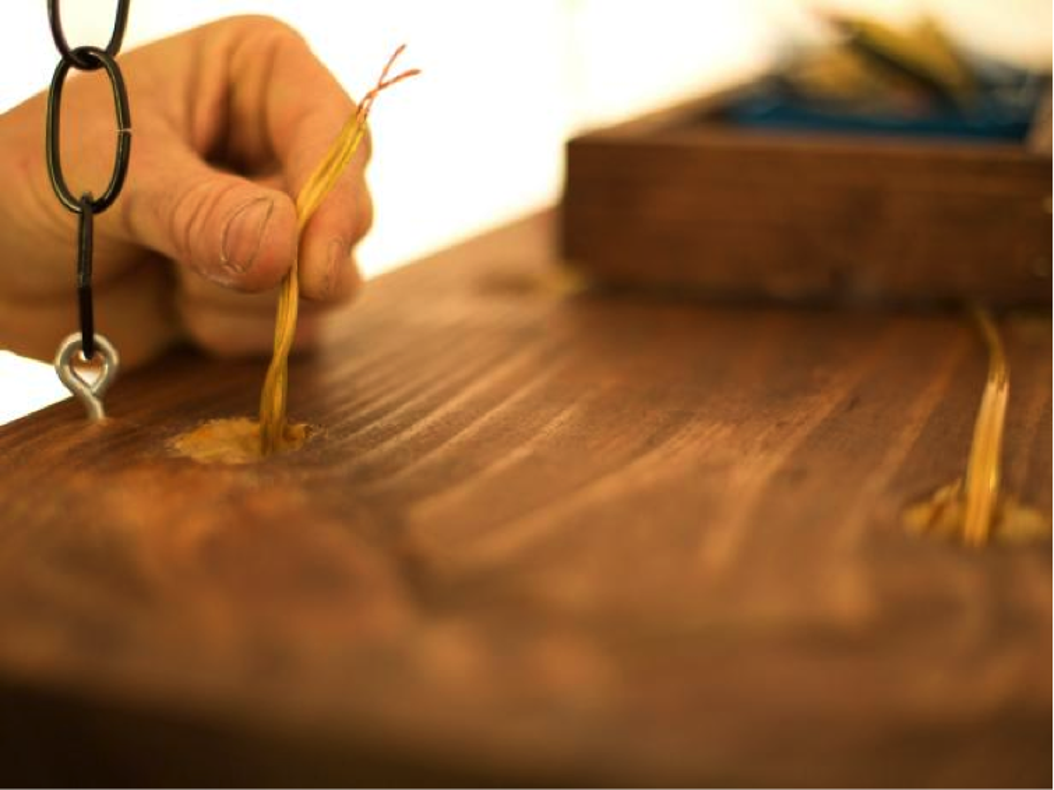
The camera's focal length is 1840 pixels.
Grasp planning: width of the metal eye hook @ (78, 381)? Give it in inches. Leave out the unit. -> 0.5
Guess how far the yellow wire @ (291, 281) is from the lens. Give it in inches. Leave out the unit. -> 13.3
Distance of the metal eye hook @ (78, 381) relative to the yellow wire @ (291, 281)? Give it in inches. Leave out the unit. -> 1.8
